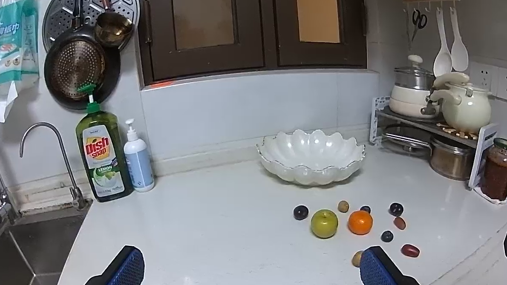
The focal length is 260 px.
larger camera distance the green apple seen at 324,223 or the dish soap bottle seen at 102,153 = The dish soap bottle.
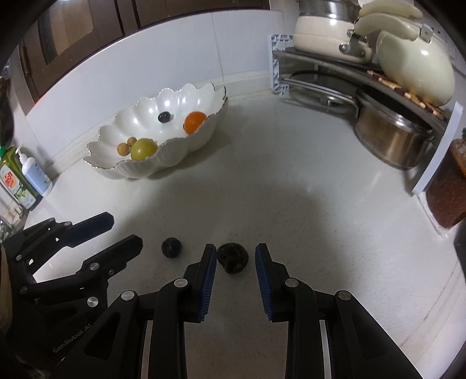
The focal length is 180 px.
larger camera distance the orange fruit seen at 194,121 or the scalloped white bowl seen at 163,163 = The orange fruit.
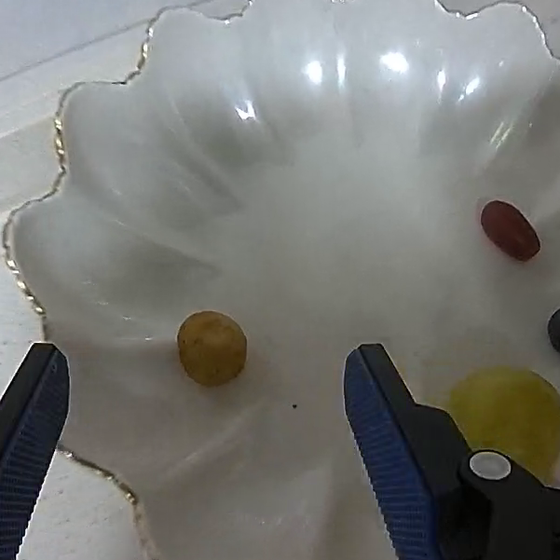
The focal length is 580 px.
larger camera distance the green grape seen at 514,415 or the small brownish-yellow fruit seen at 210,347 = The small brownish-yellow fruit.
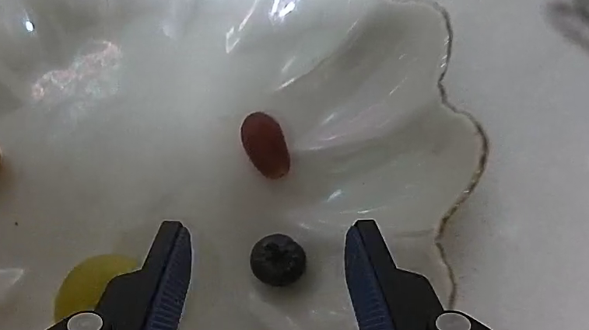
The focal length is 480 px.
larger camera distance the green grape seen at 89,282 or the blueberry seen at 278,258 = The blueberry.
